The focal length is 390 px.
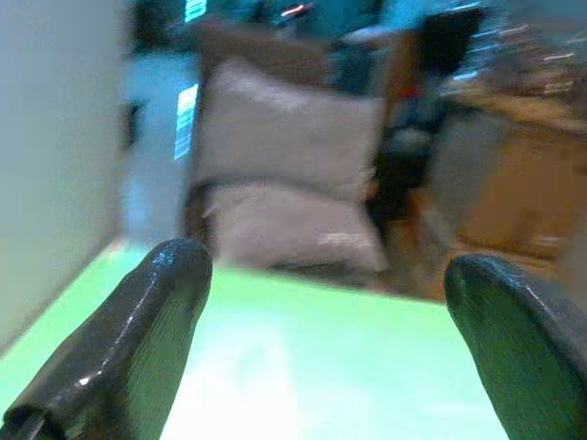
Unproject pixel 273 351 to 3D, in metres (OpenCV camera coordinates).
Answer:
(-0.023, 0.155, 0.459)

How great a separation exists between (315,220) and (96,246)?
469 millimetres

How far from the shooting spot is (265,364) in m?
0.439

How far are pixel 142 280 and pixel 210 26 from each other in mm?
933

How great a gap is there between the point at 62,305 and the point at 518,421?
48.1 cm

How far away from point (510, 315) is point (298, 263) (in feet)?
2.528

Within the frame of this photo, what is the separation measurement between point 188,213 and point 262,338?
24.22 inches

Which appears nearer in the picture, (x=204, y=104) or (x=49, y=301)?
(x=49, y=301)

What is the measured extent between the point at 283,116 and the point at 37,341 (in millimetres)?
613

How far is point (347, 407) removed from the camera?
410 millimetres

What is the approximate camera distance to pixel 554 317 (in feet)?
0.223

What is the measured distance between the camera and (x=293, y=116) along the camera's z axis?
0.848 metres

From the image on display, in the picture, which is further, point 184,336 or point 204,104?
point 204,104

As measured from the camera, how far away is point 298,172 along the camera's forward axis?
2.884ft

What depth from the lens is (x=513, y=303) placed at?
0.249 feet

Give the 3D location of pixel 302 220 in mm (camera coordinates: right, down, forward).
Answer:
(21, 2, 856)

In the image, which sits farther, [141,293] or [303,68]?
[303,68]

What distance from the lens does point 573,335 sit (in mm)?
64

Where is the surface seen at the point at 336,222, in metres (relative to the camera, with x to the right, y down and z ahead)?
(0.097, 0.006, 0.884)

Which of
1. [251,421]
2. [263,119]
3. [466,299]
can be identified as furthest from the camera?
[263,119]

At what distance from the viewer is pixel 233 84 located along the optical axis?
0.828m

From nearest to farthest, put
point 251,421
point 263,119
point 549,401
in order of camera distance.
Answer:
1. point 549,401
2. point 251,421
3. point 263,119

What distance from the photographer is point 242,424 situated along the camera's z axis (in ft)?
1.211
